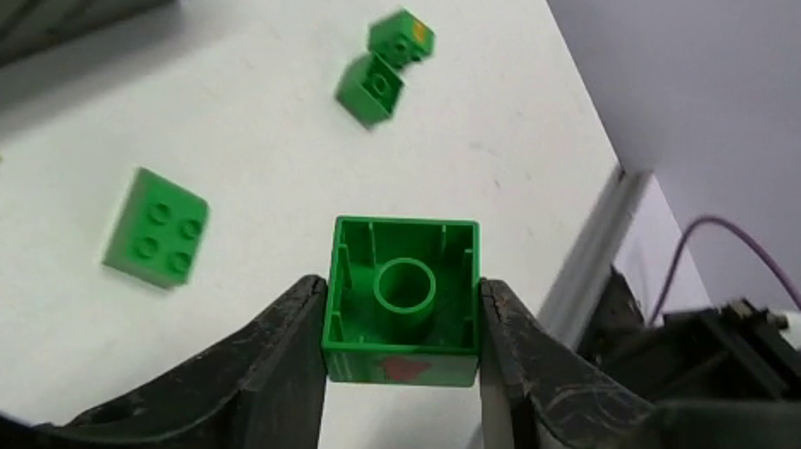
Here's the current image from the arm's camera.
Is the small green lego seen at (161, 224) wider than what fits between fingers that open to 6 centimeters? True or false? -> False.
which direction does the small green lego seen at (161, 224) have to move sideways to be centered in the pic? -> Right.
